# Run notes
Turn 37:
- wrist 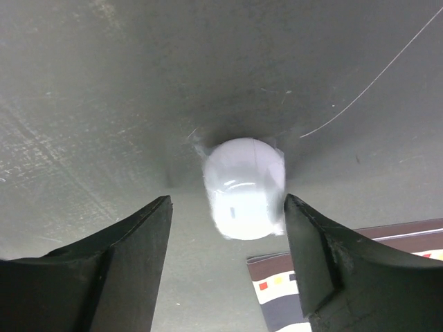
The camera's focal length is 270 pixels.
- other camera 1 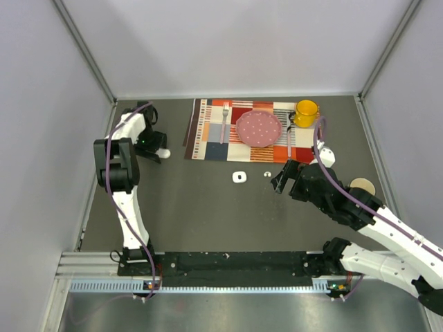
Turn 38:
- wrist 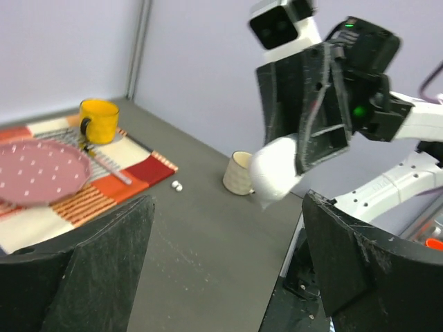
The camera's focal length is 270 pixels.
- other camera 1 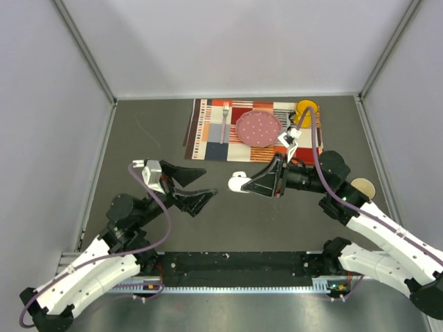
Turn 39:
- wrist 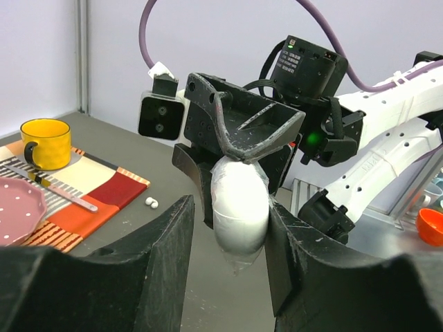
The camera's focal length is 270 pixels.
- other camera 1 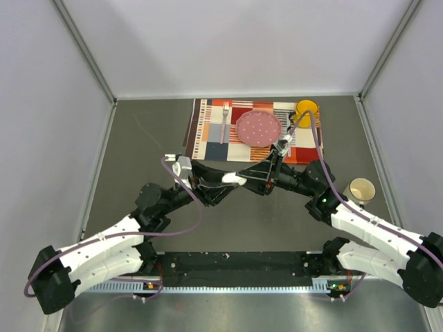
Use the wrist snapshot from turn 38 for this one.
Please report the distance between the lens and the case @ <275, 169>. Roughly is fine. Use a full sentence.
The case @ <275, 169> lies at roughly 7 inches from the camera.
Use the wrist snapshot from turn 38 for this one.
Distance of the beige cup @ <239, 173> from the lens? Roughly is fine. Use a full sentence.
The camera's distance to the beige cup @ <239, 173> comes out to 27 inches.
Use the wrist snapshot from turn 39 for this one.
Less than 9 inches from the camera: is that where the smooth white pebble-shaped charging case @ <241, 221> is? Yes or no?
Yes.
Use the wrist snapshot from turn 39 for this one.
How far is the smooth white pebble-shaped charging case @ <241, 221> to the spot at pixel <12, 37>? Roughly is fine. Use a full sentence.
The straight-line distance between the smooth white pebble-shaped charging case @ <241, 221> and the spot at pixel <12, 37> is 30 inches.
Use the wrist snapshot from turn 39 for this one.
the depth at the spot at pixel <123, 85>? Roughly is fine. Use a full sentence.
From where the picture was taken, the spot at pixel <123, 85> is about 33 inches away.
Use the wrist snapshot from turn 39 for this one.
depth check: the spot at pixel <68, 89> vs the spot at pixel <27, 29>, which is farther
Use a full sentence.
Between the spot at pixel <68, 89> and the spot at pixel <27, 29>, the more distant from the lens is the spot at pixel <68, 89>.
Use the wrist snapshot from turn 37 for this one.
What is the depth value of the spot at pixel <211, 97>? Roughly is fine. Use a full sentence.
The picture puts the spot at pixel <211, 97> at a depth of 5 inches.
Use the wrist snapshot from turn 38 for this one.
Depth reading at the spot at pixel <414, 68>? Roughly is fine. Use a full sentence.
The estimated depth of the spot at pixel <414, 68> from the camera is 25 inches.
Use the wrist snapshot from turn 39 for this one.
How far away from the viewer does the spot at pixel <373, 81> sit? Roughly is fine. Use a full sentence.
The distance from the camera to the spot at pixel <373, 81> is 25 inches.
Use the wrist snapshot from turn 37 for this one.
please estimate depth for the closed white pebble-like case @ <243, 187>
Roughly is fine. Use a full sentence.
The closed white pebble-like case @ <243, 187> lies at roughly 5 inches from the camera.
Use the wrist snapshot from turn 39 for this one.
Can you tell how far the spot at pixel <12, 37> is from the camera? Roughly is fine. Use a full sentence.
In camera coordinates, the spot at pixel <12, 37> has a depth of 24 inches.
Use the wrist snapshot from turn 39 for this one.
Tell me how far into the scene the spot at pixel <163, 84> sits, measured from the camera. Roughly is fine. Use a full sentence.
Measured from the camera, the spot at pixel <163, 84> is 10 inches away.
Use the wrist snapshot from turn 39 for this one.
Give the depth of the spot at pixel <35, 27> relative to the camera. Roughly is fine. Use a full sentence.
The spot at pixel <35, 27> lies at roughly 26 inches from the camera.
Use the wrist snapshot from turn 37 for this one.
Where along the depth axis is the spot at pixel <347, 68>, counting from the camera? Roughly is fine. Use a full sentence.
The spot at pixel <347, 68> lies at roughly 4 inches from the camera.
